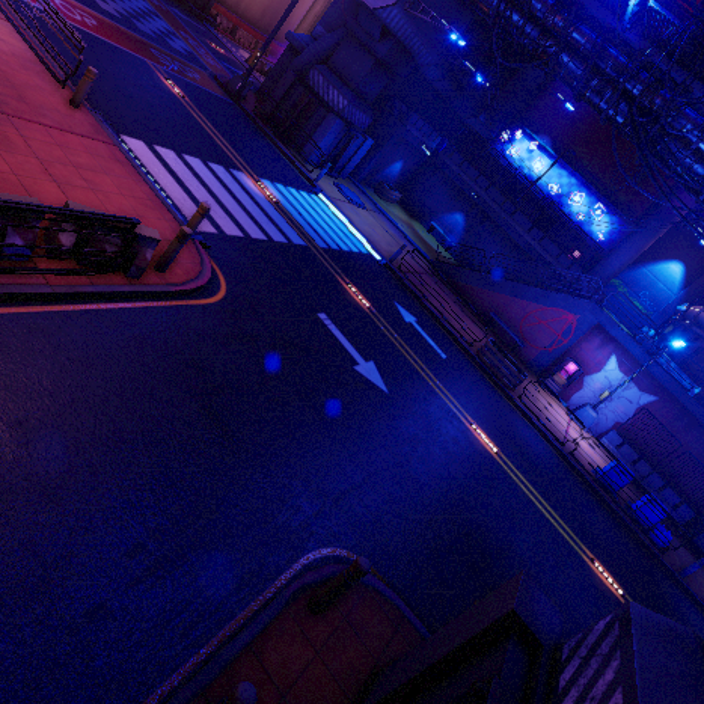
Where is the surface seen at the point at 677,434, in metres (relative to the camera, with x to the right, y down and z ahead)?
(15.64, 3.94, 22.03)

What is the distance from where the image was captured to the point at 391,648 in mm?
7206

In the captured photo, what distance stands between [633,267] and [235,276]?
37.5m

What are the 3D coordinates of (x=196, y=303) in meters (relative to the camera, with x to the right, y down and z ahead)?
(-3.13, -1.04, 10.23)

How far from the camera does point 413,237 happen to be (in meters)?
28.2

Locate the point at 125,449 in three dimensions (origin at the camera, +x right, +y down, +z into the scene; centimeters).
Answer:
(-298, 127, 696)

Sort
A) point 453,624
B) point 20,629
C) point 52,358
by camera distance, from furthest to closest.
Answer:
point 52,358, point 453,624, point 20,629

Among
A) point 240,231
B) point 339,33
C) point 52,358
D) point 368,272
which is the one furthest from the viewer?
point 339,33

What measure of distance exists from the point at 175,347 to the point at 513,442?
38.8 feet

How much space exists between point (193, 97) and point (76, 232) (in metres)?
15.3

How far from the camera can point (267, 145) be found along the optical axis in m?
22.2

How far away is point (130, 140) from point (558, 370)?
2059 centimetres

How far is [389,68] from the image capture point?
23.1m

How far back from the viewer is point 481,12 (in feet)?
64.8

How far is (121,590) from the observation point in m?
5.78

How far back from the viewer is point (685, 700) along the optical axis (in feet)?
11.2

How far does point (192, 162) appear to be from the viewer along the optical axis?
1516cm

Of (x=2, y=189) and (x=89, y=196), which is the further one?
(x=89, y=196)

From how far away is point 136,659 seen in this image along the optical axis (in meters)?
5.43

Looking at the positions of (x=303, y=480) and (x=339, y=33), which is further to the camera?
(x=339, y=33)

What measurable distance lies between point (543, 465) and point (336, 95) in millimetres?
19350

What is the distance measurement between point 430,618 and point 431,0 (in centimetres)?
2288

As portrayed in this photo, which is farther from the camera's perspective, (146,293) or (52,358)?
(146,293)
